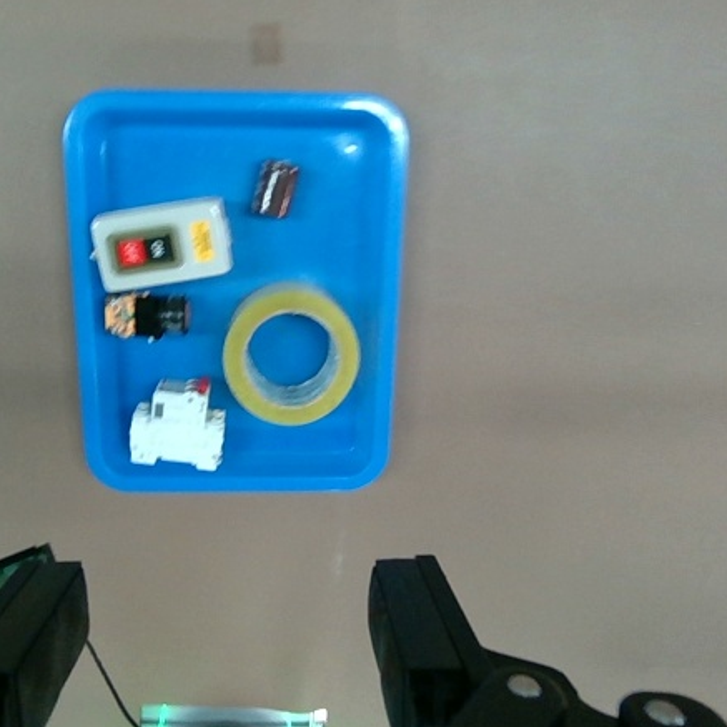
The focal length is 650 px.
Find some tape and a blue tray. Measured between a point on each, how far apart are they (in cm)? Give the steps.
Tape: pixel (288, 405), depth: about 53.6 cm
Blue tray: pixel (140, 147), depth: about 51.6 cm
Offset across the image: about 24.0 cm
Depth offset = 53.6 - 51.6 = 2.0 cm
Total distance = sqrt(offset across the image^2 + depth offset^2) = sqrt(24.0^2 + 2.0^2) = 24.1 cm
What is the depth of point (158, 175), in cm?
52.3
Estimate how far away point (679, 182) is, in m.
0.539
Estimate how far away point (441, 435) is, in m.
0.596
